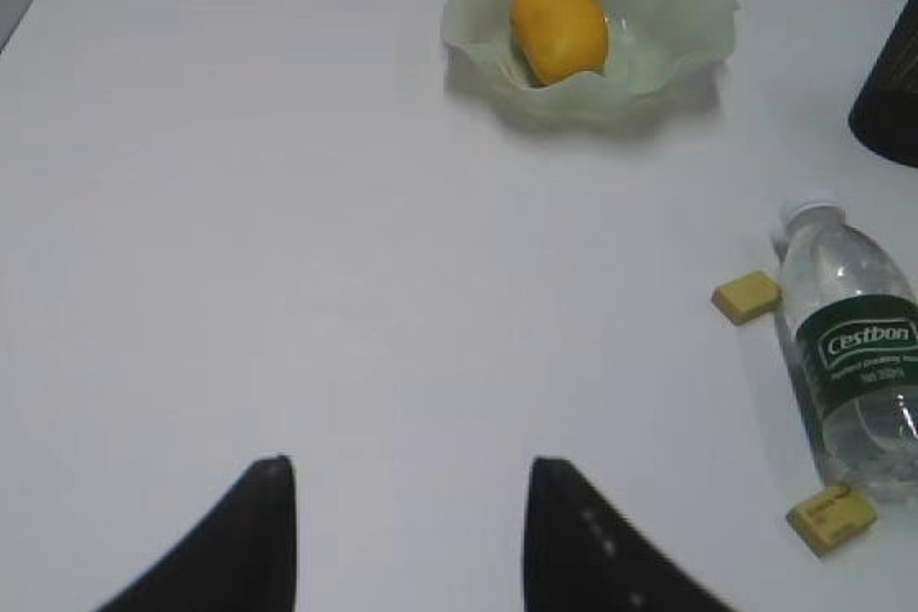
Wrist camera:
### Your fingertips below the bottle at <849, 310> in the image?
Yes.

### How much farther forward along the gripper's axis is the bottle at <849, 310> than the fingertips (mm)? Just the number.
258

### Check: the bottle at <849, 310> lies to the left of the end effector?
No.

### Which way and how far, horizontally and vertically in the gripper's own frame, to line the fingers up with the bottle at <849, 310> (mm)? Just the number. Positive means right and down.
[212, 71]

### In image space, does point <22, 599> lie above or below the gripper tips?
Below.

